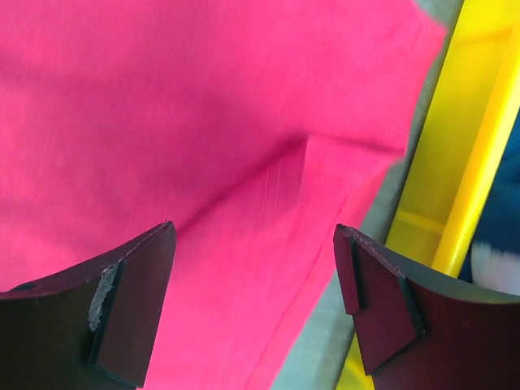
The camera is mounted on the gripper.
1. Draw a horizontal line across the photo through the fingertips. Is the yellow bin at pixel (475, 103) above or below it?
The yellow bin at pixel (475, 103) appears above the fingertips in the photo.
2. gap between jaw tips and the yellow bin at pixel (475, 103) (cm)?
The distance from the fingertips to the yellow bin at pixel (475, 103) is 16.4 centimeters.
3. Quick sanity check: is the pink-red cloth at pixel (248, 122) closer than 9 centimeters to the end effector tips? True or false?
True.
